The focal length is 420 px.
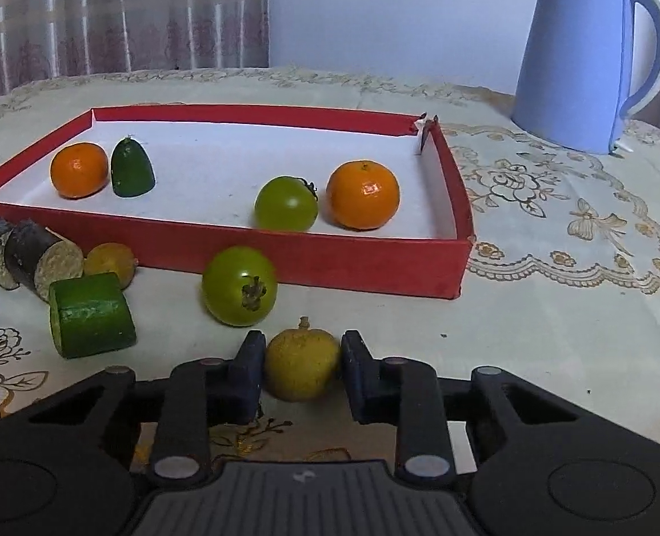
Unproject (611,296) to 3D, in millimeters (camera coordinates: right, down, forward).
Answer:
(169, 20, 216)

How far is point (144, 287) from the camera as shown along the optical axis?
201 millimetres

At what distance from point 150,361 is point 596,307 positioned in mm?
230

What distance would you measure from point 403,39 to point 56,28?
91.8cm

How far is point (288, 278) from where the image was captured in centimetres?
20.7

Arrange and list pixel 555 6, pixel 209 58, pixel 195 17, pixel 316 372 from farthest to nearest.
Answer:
pixel 209 58
pixel 195 17
pixel 555 6
pixel 316 372

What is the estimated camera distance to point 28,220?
184 mm

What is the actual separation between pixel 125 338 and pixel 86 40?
3.459ft

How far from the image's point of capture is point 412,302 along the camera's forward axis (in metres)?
0.208

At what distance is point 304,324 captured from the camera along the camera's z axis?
0.173m

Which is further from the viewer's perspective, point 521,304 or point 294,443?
point 521,304

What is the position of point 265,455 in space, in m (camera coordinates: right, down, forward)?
(-0.021, 0.063, 0.132)

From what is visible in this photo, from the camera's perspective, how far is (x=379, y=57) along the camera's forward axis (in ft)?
3.717

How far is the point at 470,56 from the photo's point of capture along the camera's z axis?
39.85 inches

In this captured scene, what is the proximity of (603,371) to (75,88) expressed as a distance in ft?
2.423

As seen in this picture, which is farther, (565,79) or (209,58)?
(209,58)

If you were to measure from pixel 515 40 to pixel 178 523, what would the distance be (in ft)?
3.904

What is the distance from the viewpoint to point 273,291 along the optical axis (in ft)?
0.591

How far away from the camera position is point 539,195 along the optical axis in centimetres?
31.7

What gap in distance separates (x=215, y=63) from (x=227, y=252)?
1.233 meters

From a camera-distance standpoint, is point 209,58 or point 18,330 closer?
point 18,330

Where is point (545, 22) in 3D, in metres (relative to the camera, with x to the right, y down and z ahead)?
(0.265, -0.286, 0.402)

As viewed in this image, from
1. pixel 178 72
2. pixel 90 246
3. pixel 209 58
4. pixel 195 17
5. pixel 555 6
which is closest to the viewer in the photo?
pixel 90 246
